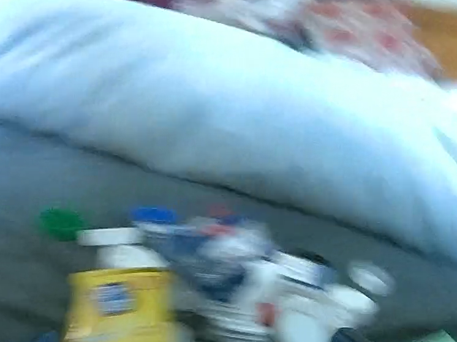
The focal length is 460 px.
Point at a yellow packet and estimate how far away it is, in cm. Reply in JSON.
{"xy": [119, 321], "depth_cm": 24.5}
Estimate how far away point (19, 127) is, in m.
0.58
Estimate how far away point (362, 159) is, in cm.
55.3
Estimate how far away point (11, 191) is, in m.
0.41
